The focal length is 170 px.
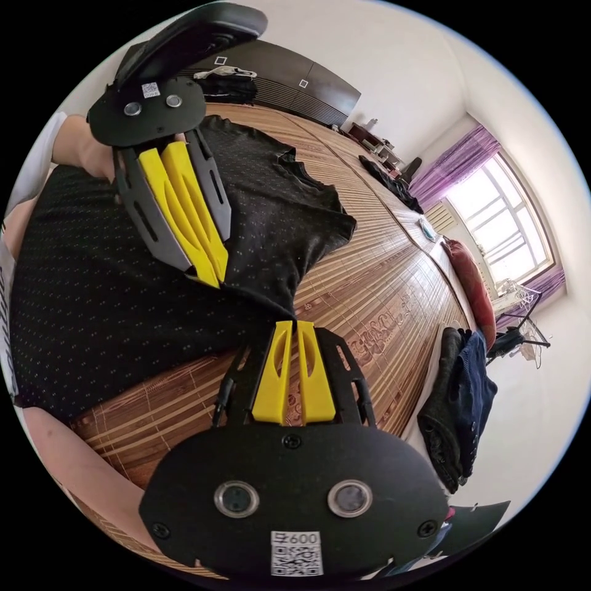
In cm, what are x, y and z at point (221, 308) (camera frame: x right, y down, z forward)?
(-8.7, 0.7, 19.2)

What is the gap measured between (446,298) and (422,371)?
14.71 inches

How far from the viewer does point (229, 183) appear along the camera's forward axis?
0.925 feet

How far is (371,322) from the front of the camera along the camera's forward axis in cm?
27.7

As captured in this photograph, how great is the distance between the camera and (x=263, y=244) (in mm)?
259

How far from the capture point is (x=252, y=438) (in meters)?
0.044

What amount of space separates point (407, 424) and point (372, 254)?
38.4 centimetres

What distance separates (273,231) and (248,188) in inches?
4.84

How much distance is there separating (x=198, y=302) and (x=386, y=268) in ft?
1.355

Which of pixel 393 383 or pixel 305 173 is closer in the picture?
pixel 393 383

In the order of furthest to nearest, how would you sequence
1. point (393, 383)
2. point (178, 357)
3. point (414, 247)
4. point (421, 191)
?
point (421, 191) → point (414, 247) → point (393, 383) → point (178, 357)

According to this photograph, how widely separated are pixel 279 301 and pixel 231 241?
113 mm

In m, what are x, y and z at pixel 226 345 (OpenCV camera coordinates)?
(-0.078, 0.048, 0.182)

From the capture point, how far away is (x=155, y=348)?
0.147m

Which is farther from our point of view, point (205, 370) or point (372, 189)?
point (372, 189)

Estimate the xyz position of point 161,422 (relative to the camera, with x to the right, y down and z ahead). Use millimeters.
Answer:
(-142, 127, 121)

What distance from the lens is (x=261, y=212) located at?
0.930 ft

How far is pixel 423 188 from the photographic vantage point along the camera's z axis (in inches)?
101.30

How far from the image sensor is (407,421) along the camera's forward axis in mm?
238

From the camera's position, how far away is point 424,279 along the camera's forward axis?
449 millimetres

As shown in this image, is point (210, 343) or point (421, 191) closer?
point (210, 343)

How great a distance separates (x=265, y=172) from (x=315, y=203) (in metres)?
0.149

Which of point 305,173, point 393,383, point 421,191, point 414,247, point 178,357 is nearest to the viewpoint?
point 178,357
